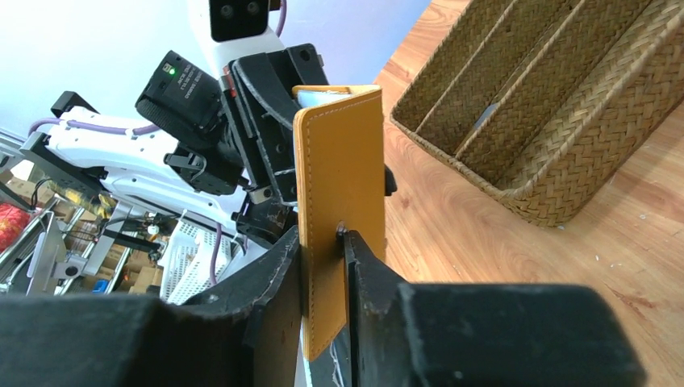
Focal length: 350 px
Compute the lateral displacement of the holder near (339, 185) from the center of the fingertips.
7 millimetres to the right
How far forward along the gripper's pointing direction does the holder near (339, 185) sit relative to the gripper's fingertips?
7 millimetres
